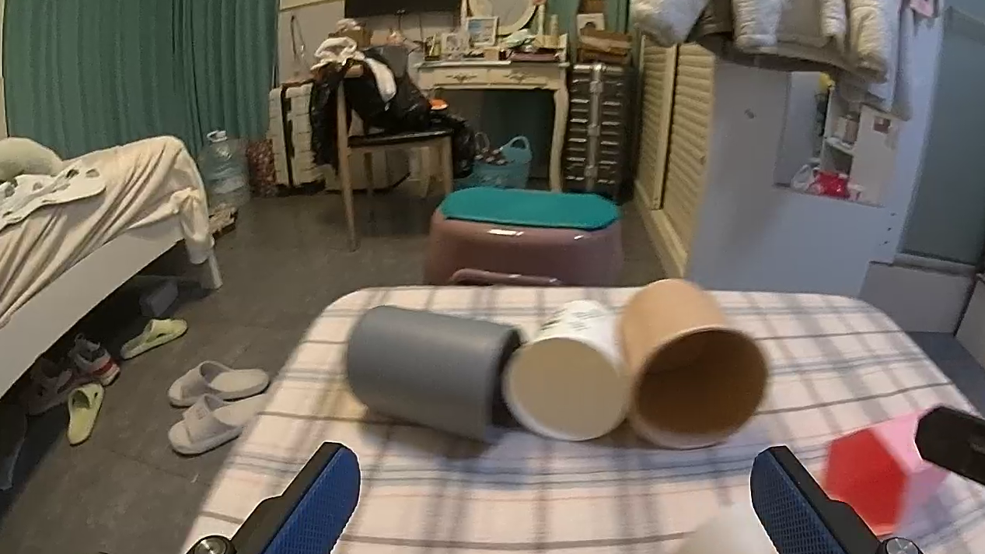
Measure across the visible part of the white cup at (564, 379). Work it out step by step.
Real span ≈ 7.7 cm
Edges: (554, 317), (574, 440)
Span in pixels = √((574 - 554)² + (440 - 317)²) = 125 px
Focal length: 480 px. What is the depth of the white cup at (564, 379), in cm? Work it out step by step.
Depth = focal length × real span / span in pixels = 480 × 7.7 / 125 = 29.6 cm
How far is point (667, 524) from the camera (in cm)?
23.6
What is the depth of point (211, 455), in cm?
83.0
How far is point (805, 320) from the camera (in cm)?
42.9
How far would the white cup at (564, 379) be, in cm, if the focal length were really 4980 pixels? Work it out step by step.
Depth = focal length × real span / span in pixels = 4980 × 7.7 / 125 = 306.8 cm
